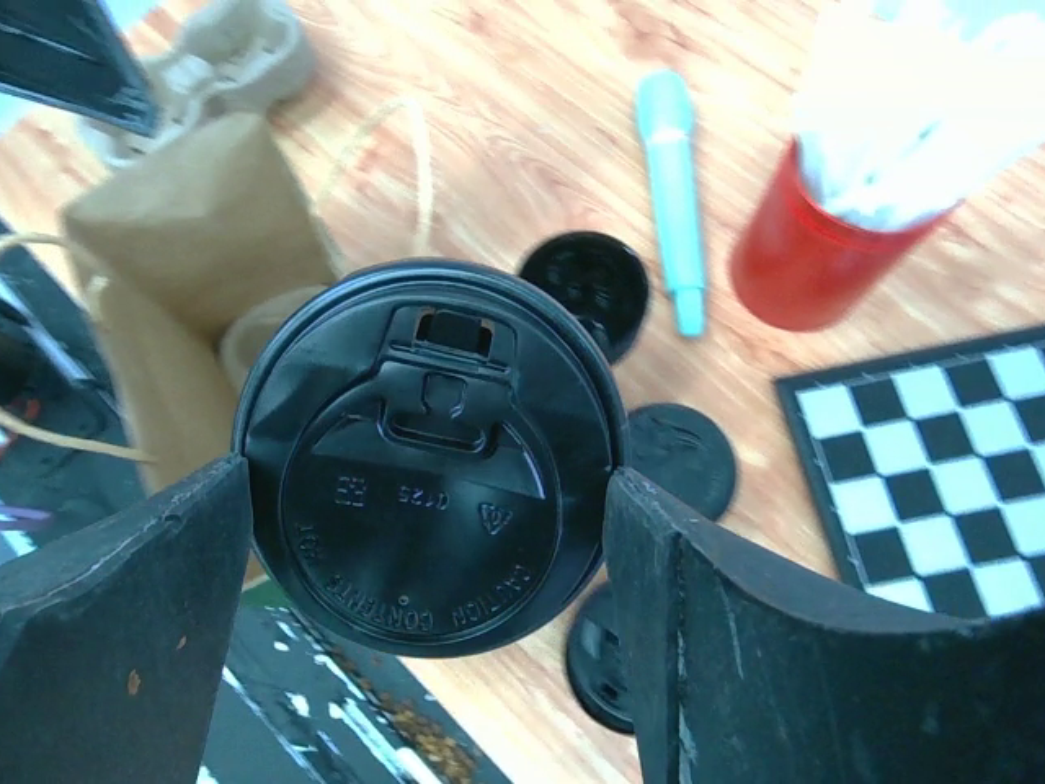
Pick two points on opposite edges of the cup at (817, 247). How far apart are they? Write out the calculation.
Real size ≈ 9.4 cm
Opposite edges: (755, 214), (879, 280)
Size in the image = √((879 - 755)² + (280 - 214)²) = 140 px
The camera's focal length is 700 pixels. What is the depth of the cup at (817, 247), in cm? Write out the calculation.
Distance = focal length × real size / size in the image = 700 × 9.4 / 140 = 47.0 cm
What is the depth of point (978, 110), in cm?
37.0
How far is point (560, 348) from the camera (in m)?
0.145
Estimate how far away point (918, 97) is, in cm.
38.6
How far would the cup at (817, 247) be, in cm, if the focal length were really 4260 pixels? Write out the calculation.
Distance = focal length × real size / size in the image = 4260 × 9.4 / 140 = 286.0 cm
